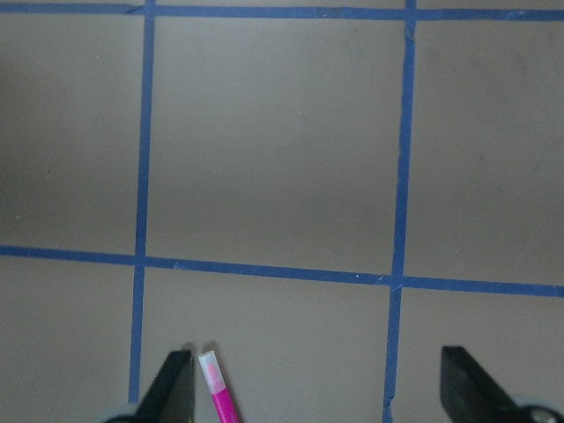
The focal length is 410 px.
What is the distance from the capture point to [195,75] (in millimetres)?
383

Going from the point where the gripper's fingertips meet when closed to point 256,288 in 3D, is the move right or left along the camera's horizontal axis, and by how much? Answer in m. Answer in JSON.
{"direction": "left", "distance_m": 0.037}

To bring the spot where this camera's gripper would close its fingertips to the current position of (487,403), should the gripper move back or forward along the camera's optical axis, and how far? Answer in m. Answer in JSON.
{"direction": "back", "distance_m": 0.049}

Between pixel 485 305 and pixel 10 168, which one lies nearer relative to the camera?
pixel 485 305

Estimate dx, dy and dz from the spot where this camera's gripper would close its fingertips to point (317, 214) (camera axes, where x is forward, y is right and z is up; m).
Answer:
(0.214, 0.019, 0.055)

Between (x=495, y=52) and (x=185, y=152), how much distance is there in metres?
0.29

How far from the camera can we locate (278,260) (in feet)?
1.24

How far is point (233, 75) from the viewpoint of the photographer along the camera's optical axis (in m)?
0.38

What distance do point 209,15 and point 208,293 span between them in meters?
0.26

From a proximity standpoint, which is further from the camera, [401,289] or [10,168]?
[10,168]

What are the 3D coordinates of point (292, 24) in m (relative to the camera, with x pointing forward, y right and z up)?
(0.373, 0.008, 0.171)

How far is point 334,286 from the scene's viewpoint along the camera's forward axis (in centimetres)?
37.4

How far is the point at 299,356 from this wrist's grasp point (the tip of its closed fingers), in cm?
23.1

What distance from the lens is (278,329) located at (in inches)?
14.96

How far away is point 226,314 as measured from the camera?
0.38m

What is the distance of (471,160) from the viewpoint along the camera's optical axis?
14.22 inches

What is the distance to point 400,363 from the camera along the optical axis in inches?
14.57

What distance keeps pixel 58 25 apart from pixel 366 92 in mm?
301

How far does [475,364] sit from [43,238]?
40.1cm

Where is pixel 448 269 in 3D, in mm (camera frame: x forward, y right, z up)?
(365, 146, -51)

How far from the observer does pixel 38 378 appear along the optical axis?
1.322 feet

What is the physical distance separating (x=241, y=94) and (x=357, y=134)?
11.3 centimetres

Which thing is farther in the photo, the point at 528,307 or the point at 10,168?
the point at 10,168

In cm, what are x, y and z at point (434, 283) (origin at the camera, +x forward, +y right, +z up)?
(36.6, 13.4, -6.4)

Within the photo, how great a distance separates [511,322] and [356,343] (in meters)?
0.14
